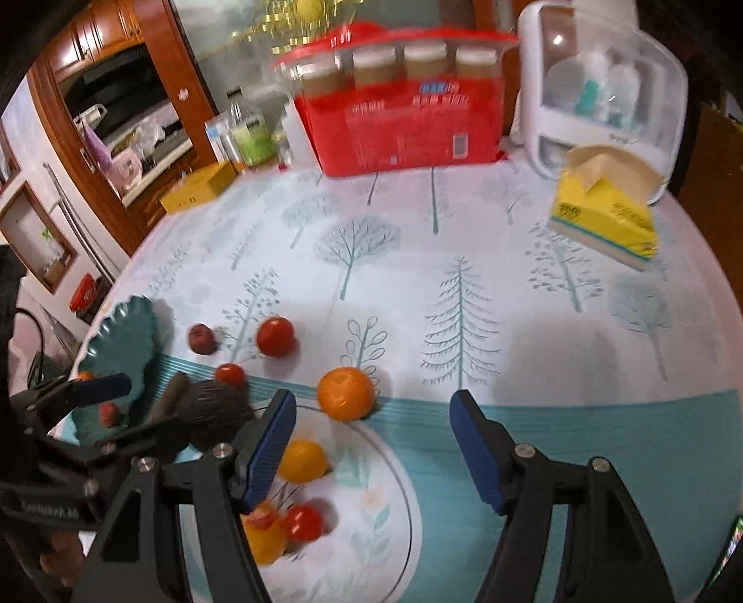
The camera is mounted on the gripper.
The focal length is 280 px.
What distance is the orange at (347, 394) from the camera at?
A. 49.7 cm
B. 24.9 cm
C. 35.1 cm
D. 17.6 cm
D
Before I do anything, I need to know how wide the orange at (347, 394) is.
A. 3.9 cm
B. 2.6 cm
A
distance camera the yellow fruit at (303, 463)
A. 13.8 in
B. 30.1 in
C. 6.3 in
C
